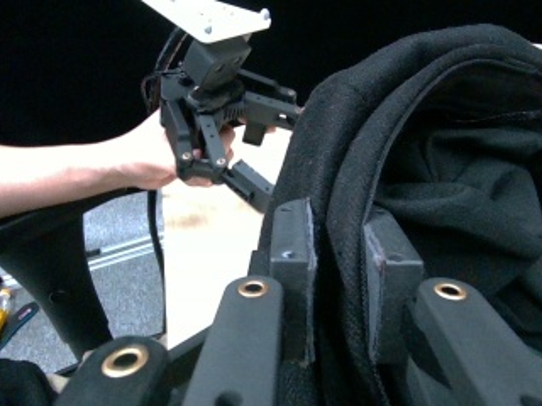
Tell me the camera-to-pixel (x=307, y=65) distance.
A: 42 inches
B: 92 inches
A: 42 inches
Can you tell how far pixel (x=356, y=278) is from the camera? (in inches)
3 inches
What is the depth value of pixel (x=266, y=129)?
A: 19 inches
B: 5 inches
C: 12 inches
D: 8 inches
C: 12 inches
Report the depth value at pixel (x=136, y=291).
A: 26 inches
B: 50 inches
B: 50 inches
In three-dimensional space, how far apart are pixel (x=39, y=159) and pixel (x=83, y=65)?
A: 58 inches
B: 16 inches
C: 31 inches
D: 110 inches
C: 31 inches
